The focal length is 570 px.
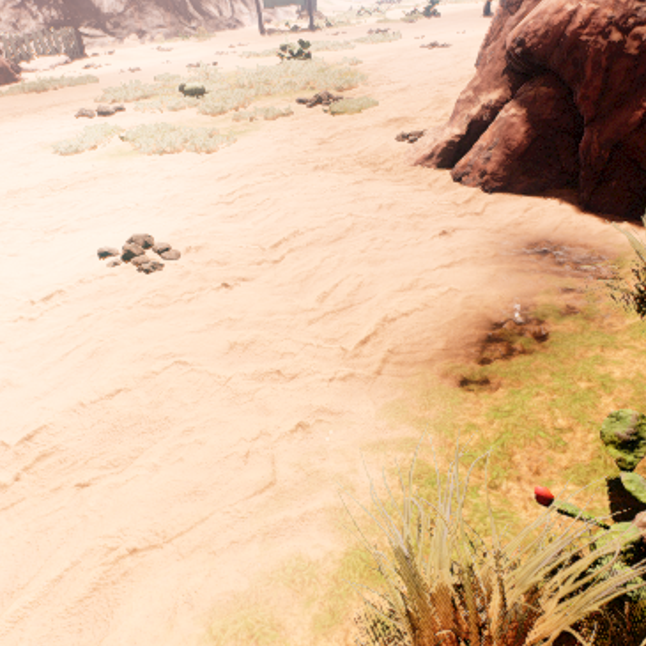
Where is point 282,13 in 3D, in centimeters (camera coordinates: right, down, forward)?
(-218, -1630, 3178)

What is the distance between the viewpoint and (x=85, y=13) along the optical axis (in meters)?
23.6

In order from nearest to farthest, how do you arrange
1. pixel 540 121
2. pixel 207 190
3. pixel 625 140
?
pixel 625 140 → pixel 540 121 → pixel 207 190

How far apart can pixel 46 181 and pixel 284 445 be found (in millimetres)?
5310

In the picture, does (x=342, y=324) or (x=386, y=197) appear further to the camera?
(x=386, y=197)

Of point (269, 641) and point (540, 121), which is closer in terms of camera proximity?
point (269, 641)

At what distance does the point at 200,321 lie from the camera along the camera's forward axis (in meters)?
2.92

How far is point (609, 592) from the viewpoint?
1084 mm

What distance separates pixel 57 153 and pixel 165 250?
14.5 feet

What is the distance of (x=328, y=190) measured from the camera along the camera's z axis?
4.69m

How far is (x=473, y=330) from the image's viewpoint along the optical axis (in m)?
2.55

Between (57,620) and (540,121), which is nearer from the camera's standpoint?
(57,620)

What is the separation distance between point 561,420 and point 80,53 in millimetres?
24437

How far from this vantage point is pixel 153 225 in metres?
4.36

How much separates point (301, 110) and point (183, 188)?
3.58 meters

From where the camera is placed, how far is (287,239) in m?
3.78

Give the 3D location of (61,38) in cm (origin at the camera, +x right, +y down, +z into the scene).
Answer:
(-1015, -1090, 2301)

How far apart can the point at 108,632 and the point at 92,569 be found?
0.74ft

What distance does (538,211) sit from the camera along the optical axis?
371 centimetres

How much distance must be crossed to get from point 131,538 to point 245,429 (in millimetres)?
563

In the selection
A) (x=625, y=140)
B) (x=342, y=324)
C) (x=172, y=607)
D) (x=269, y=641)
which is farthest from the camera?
(x=625, y=140)

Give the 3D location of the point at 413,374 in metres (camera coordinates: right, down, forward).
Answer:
(0.37, 0.22, 2.30)

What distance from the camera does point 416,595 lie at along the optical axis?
1159 mm
